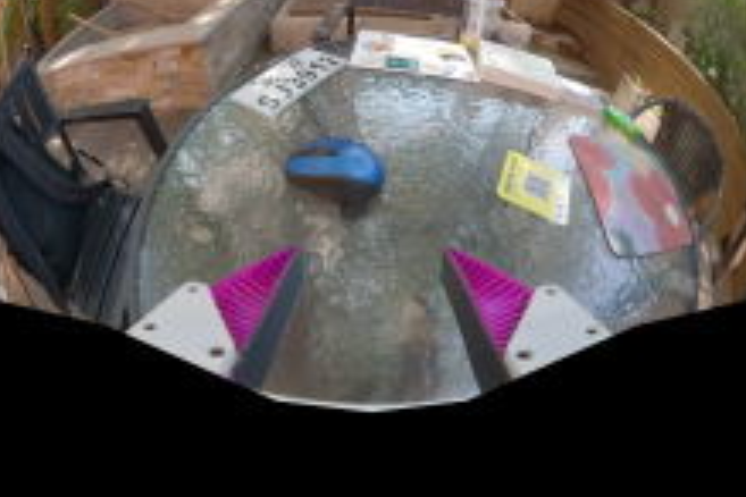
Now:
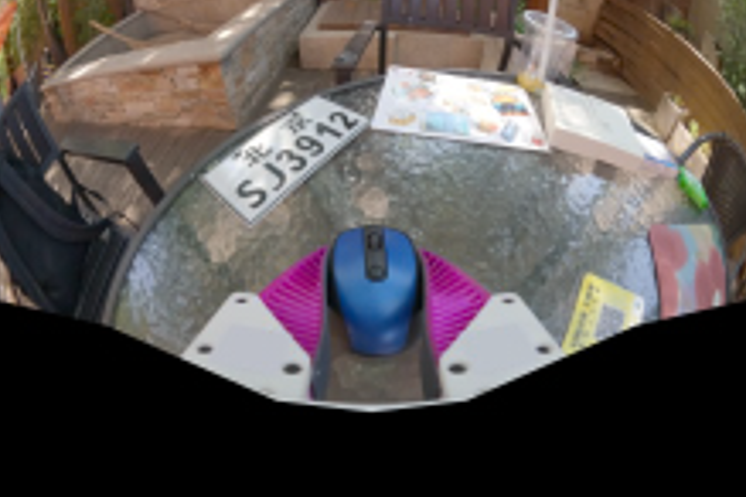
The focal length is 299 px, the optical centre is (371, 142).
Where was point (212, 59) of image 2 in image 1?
[194, 42]
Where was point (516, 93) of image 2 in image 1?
[457, 48]
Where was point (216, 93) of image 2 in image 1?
[196, 74]
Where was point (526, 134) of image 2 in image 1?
[462, 71]
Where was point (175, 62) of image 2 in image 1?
[158, 46]
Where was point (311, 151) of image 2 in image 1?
[308, 78]
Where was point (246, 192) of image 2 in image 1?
[264, 102]
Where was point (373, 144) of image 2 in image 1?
[349, 77]
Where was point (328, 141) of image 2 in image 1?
[320, 72]
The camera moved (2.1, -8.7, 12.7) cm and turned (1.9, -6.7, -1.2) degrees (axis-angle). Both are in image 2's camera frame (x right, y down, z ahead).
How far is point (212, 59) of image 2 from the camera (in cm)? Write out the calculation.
Same point in image 1: (194, 42)
Lens distortion: too large to triangulate
Estimated depth ≈ 121.9 cm
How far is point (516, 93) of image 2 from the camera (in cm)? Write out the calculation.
Same point in image 1: (457, 48)
Lens distortion: too large to triangulate
Estimated depth ≈ 39.0 cm
